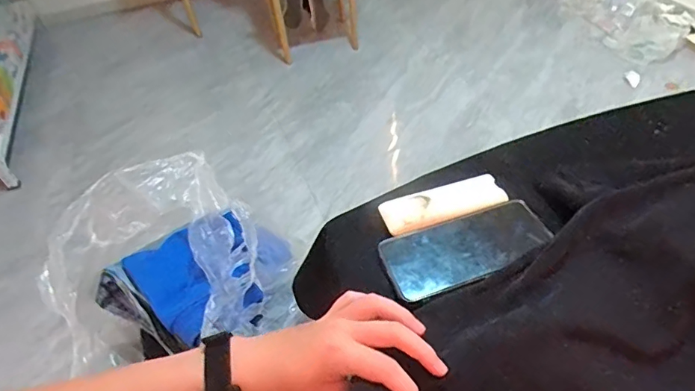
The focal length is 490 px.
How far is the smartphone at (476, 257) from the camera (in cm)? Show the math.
Edges: (388, 275), (545, 225)
True span across the view: about 16.5 cm
Span in pixels = sqrt((545 - 388)^2 + (275 - 225)^2) = 165 px
Distance from the camera = focal length * true span / span in pixels = 490 * 16.5 / 165 = 49.0 cm
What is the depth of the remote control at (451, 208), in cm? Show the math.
Edges: (383, 222), (498, 186)
True span across the view: about 12.9 cm
Span in pixels = sqrt((498 - 383)^2 + (222 - 186)^2) = 121 px
Distance from the camera = focal length * true span / span in pixels = 490 * 12.9 / 121 = 52.2 cm
